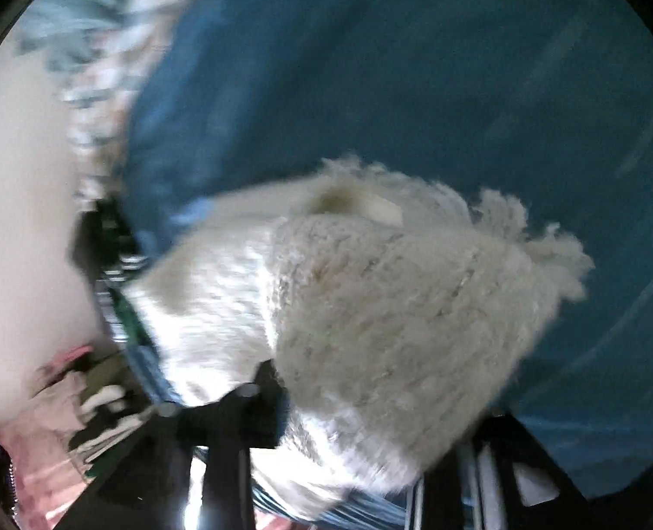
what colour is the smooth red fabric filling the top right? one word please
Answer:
blue
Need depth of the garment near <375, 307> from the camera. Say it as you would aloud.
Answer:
sixty-nine millimetres
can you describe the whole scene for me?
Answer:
a black gripper reaches in from the bottom edge toward a fuzzy, off-white piece of fabric with a frayed edge. behind it is a big stretch of dark blue cloth, with some patterned fabric at the upper left. a pile of pink, green, black and white cloth sits at the lower left, next to a pale surface.
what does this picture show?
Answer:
a close-up of a fuzzy whitish cloth in front of dark blue fabric, with black gripper parts at the bottom and more cloth piled off to the left.
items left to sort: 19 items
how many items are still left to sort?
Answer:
19 items
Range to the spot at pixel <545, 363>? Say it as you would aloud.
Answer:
sixty-one millimetres
